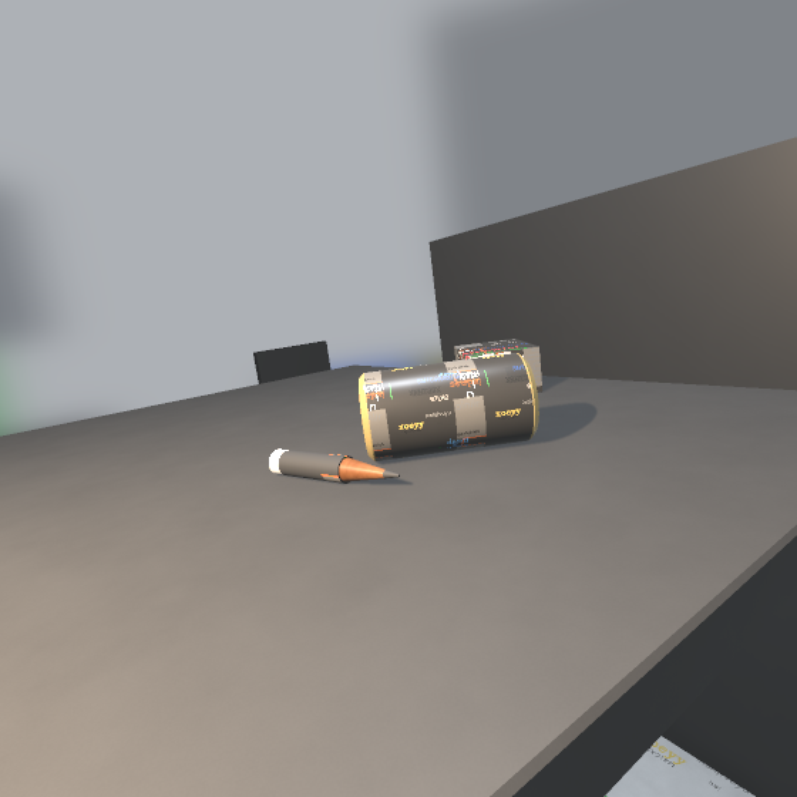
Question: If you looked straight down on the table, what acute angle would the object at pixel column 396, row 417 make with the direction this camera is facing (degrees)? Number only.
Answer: 89

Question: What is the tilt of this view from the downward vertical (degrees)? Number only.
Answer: 79

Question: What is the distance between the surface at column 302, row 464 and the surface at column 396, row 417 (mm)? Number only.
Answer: 73

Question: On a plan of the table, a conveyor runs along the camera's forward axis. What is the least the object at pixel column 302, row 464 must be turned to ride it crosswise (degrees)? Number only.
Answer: 35

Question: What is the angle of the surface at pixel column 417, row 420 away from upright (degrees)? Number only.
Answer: 1

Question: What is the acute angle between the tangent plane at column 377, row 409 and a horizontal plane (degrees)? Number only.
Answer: 69

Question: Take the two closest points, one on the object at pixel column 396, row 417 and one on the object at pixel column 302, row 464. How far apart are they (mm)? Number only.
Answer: 15

